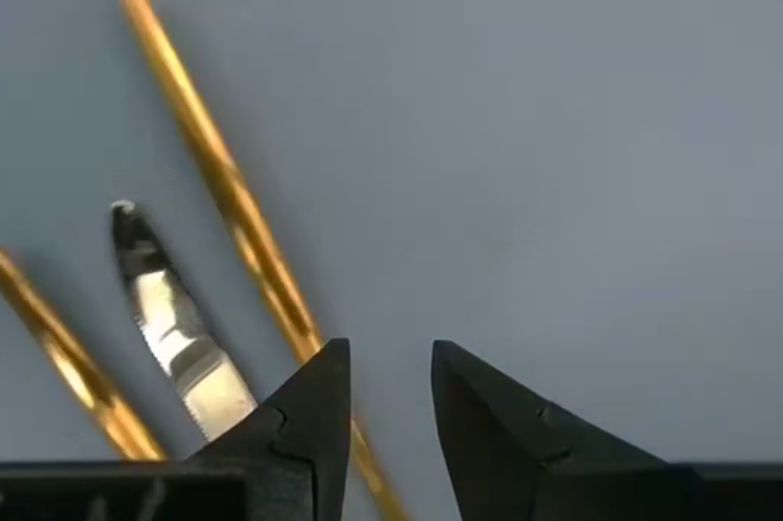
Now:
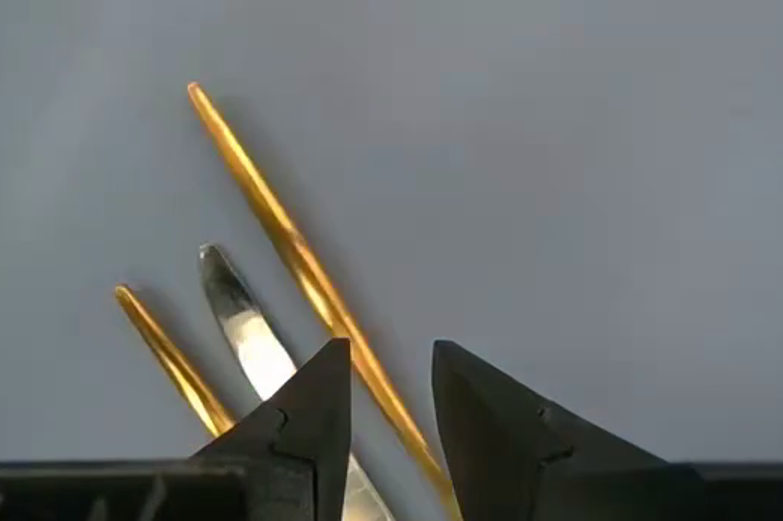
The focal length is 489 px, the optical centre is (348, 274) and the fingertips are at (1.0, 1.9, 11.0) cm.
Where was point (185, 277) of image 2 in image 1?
[87, 236]
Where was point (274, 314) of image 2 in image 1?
[194, 279]
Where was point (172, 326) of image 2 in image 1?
[57, 297]
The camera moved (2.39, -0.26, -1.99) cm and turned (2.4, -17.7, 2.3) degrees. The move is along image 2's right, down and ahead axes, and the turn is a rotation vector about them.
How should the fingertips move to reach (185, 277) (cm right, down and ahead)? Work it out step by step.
In image 1: (87, 236)
Lens distortion: small
Without the rotation = (87, 236) rotated by (-2.4, 17.7, -2.3) degrees = (258, 266)
Parallax in x = 258 - 185 = 73 px
Pixels from centre = 258 - 348 = -90 px
Depth = (focal length * move right - pixels from centre * move ahead) / parallax = (489 * 2.39 - (-90) * (-1.99)) / 73 = (1168.71 - 179.1) / 73 = 989.61 / 73 = 13.6 cm
Right of the camera = (x - centre x) * depth / focal length = (185 - 348) * 13.6 / 489 = -4.5 cm
Down from the camera = (y - centre y) * depth / focal length = (277 - 274) * 13.6 / 489 = 0.1 cm
From the fingertips = (right, down, depth) - fingertips = (-4.5, 0.1, 13.6) - (1.0, 1.9, 11.0) = (-5.5, -1.8, 2.6) cm
Would closing now pinch that exact spot? no
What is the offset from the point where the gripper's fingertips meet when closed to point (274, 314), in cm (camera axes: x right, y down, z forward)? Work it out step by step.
In image 1: (194, 279)
Lens distortion: small
Without the rotation = (194, 279) rotated by (-2.4, 17.7, -2.3) degrees = (350, 302)
Parallax in x = 350 - 274 = 76 px
Pixels from centre = 350 - 348 = 2 px
Depth = (focal length * move right - pixels from centre * move ahead) / parallax = (489 * 2.39 - 2 * (-1.99)) / 76 = (1168.71 - (-3.98)) / 76 = 1172.69 / 76 = 15.4 cm
Right of the camera = (x - centre x) * depth / focal length = (274 - 348) * 15.4 / 489 = -2.3 cm
Down from the camera = (y - centre y) * depth / focal length = (314 - 274) * 15.4 / 489 = 1.3 cm
From the fingertips = (right, down, depth) - fingertips = (-2.3, 1.3, 15.4) - (1.0, 1.9, 11.0) = (-3.3, -0.6, 4.4) cm
Would closing now pinch that exact spot? no
